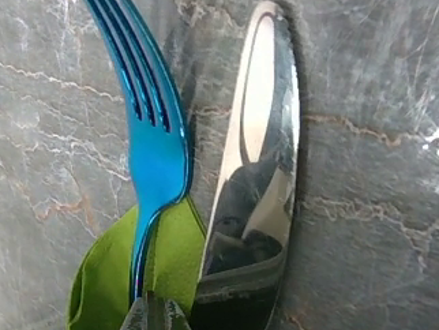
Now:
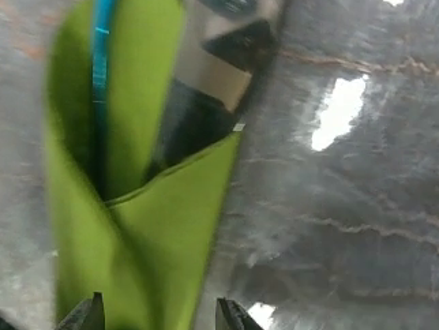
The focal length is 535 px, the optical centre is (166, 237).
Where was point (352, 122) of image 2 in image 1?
out of view
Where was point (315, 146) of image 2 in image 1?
out of view
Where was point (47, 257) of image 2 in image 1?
out of view
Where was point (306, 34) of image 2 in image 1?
out of view
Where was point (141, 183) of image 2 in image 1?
out of view
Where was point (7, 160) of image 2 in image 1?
out of view
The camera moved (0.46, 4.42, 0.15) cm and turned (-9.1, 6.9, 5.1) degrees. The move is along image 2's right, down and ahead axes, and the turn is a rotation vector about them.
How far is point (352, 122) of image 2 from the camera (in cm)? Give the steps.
Same point in image 1: out of view, so can't triangulate
Depth ≈ 10.8 cm
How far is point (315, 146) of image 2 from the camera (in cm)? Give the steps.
Same point in image 1: out of view, so can't triangulate
Depth ≈ 11.5 cm
